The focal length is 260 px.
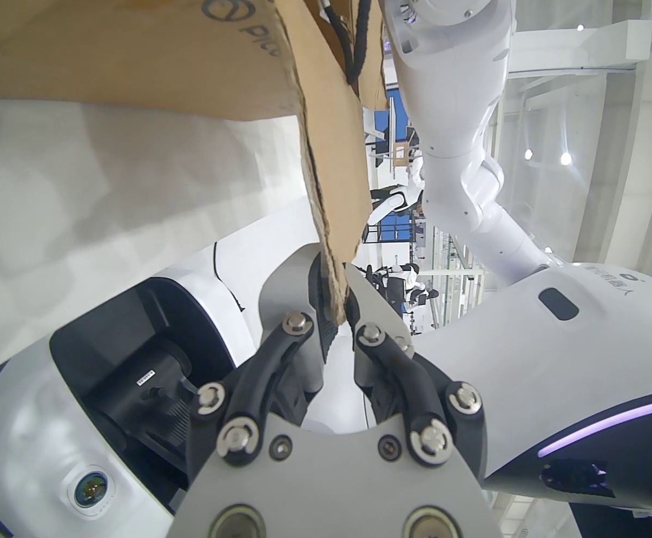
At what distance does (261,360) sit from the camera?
0.08 metres

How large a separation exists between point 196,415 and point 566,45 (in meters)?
5.82

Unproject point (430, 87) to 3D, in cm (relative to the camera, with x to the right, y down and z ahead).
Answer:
(10.6, -18.5, 25.0)

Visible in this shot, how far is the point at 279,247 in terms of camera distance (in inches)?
74.47

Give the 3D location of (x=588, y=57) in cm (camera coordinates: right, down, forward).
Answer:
(381.7, -310.5, 310.8)

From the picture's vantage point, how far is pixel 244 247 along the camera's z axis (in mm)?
1465

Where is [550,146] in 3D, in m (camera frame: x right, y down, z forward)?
(4.704, -2.581, 4.947)

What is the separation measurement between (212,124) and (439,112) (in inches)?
9.93

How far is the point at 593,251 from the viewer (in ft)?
14.29

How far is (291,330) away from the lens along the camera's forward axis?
8.9 centimetres

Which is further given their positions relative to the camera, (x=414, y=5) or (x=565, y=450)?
(x=565, y=450)

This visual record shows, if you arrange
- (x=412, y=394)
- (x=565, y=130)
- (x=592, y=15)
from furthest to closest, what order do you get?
(x=565, y=130)
(x=592, y=15)
(x=412, y=394)

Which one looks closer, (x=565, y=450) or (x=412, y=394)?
(x=412, y=394)

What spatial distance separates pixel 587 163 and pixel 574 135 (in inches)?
25.25

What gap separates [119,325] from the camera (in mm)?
566

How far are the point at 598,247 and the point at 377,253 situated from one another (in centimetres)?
403.4

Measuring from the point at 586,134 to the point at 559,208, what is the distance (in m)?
1.49

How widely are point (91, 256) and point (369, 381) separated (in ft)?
0.66

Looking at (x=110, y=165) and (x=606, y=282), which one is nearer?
(x=110, y=165)

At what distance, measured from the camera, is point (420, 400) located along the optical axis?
0.215 feet

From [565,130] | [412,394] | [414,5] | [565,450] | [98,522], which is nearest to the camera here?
[412,394]

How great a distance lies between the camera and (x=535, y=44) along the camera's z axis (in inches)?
133.41

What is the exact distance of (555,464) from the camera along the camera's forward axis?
0.770ft
